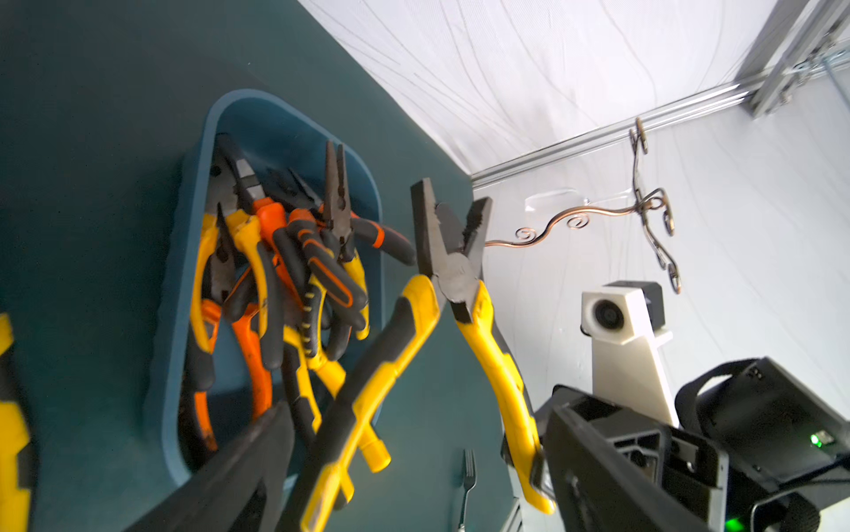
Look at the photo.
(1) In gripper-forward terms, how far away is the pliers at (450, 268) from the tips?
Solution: The forward offset of the pliers at (450, 268) from the gripper's fingertips along the approach axis is 5.2 cm.
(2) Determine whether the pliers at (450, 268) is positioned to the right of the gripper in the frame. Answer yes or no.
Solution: Yes.
